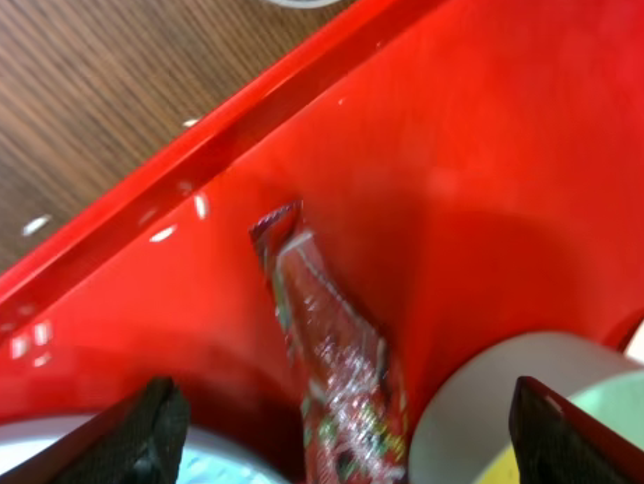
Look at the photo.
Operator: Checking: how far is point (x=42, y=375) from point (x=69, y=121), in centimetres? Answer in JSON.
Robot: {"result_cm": 7.5}
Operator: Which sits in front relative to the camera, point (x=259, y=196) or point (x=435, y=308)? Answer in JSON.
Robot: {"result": "point (x=259, y=196)"}
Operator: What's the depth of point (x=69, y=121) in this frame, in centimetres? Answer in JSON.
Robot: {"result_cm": 11.9}
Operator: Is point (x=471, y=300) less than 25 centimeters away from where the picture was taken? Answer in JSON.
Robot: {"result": true}
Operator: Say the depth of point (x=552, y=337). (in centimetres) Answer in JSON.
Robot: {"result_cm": 17.1}
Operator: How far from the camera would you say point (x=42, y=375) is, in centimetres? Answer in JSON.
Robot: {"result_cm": 13.8}
